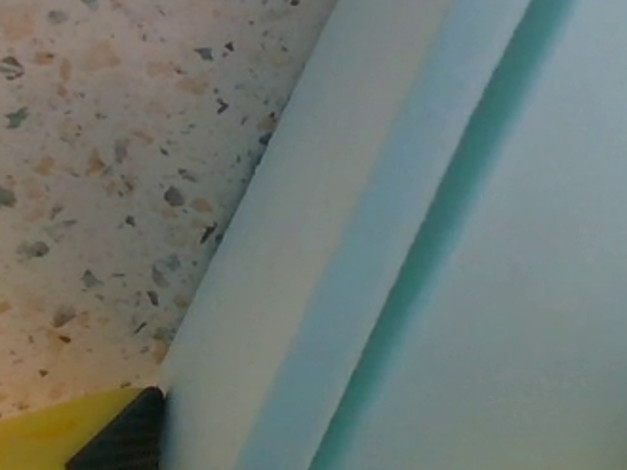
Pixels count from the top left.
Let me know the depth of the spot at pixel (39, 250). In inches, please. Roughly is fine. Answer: The depth is 4 in.
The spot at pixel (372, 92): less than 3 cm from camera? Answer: no
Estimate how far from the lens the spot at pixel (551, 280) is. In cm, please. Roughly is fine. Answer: About 7 cm from the camera.
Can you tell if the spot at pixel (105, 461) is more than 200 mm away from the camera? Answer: no
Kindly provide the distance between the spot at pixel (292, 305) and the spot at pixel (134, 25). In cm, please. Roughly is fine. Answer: Somewhere around 4 cm.
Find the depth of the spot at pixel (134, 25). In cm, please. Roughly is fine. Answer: The spot at pixel (134, 25) sits about 9 cm away.
